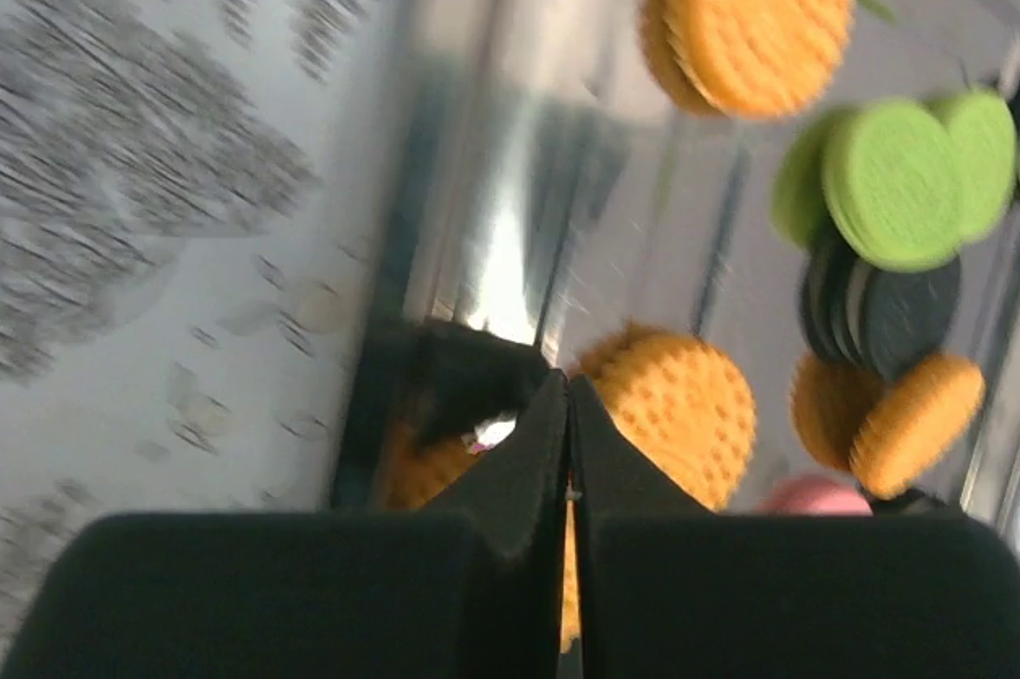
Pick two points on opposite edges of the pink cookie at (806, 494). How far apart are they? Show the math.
Actual size ≈ 2.8 cm
Edge pixels: (772, 493), (862, 496)
Size in the image = √((862 − 772)² + (496 − 493)²) = 90 px
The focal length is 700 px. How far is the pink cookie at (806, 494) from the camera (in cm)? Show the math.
Distance = focal length × actual size ÷ size in the image = 700 × 2.8 ÷ 90 = 21.8 cm
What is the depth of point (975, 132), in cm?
20.4
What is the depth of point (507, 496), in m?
0.083
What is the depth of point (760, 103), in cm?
15.7
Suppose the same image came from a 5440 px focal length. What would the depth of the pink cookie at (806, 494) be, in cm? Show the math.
Distance = focal length × actual size ÷ size in the image = 5440 × 2.8 ÷ 90 = 169.2 cm
